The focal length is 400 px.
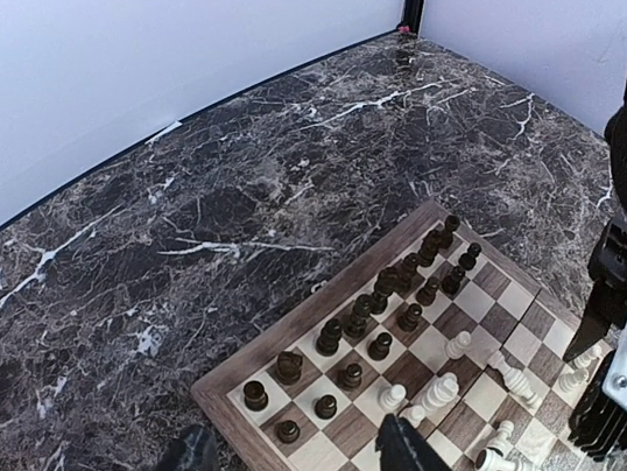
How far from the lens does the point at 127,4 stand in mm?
375

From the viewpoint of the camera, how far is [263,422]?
0.843ft

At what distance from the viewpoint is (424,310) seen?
1.044ft

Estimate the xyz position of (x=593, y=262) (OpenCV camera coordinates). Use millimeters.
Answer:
(160, 16, 190)

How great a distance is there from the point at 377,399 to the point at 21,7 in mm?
492

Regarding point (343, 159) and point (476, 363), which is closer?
point (476, 363)

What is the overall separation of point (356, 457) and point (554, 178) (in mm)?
435

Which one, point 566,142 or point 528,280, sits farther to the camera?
point 566,142

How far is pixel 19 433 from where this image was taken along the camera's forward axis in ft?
0.813

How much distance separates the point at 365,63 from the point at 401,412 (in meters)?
0.550

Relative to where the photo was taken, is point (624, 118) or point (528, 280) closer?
point (624, 118)

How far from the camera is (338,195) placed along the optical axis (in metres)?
0.432

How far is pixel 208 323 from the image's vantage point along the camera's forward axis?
0.332m

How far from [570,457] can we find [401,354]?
0.557ft

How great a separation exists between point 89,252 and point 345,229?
26.7 cm

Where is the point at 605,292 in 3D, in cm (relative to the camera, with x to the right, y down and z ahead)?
(17.3, 3.4, 19.2)

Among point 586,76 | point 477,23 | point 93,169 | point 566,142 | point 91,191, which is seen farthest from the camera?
point 477,23

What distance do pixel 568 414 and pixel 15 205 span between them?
0.634 m

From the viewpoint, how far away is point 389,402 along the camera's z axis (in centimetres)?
25.8

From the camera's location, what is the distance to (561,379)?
27.8 cm

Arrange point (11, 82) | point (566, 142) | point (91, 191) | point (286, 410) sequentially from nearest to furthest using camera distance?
point (286, 410)
point (11, 82)
point (91, 191)
point (566, 142)

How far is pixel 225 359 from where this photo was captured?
0.313 meters

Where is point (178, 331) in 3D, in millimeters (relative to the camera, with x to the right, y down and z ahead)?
(-115, 83, 325)
